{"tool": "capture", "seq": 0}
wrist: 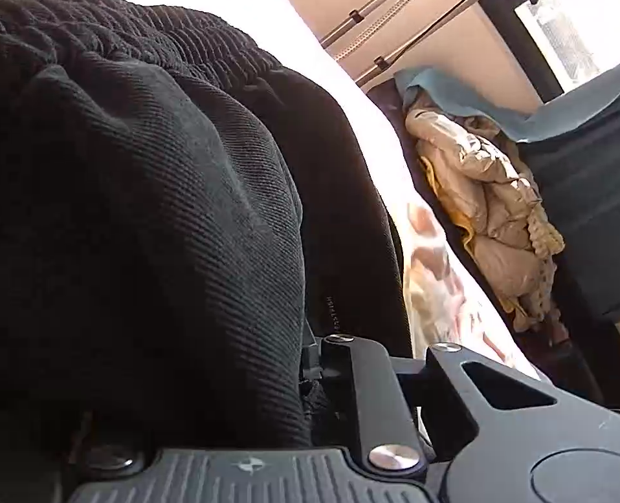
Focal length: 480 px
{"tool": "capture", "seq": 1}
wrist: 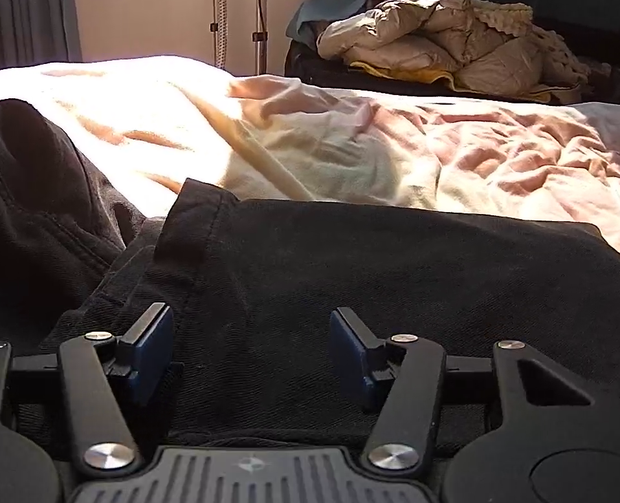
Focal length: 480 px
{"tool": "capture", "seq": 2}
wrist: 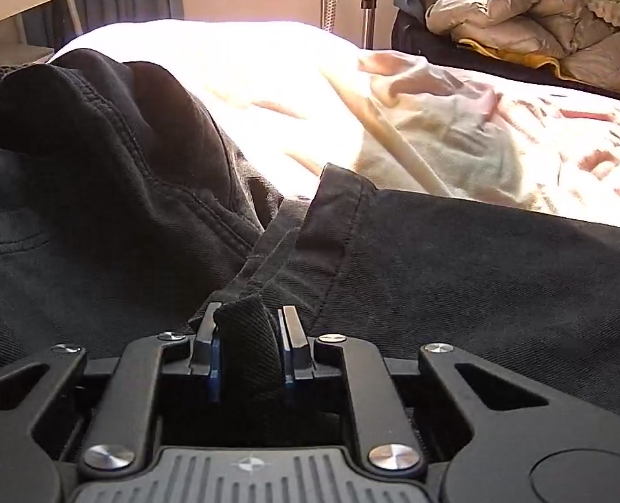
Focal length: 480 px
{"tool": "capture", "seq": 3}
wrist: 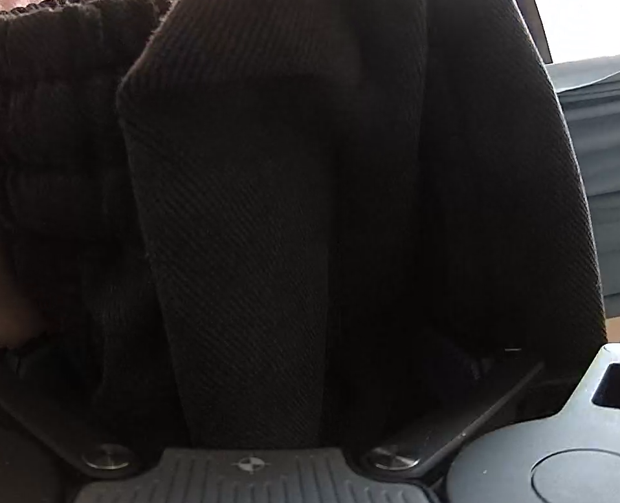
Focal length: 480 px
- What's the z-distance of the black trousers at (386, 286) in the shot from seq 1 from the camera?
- Maybe 0.8 feet.
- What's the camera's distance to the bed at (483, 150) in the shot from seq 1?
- The camera is 1.6 feet from the bed at (483, 150) in the shot from seq 1.
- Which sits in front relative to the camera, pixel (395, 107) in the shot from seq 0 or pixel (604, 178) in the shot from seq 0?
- Closer: pixel (395, 107) in the shot from seq 0
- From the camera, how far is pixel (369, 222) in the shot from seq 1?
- It's about 1.0 feet away.
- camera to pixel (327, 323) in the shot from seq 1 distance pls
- The depth is 0.7 feet.
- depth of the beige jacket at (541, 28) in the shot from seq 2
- That's 3.4 feet.
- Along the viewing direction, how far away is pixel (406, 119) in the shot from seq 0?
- The depth is 4.4 feet.
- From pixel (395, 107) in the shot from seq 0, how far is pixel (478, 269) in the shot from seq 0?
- They're about 1.8 feet apart.
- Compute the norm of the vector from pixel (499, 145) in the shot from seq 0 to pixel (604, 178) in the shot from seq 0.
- roughly 1.8 feet
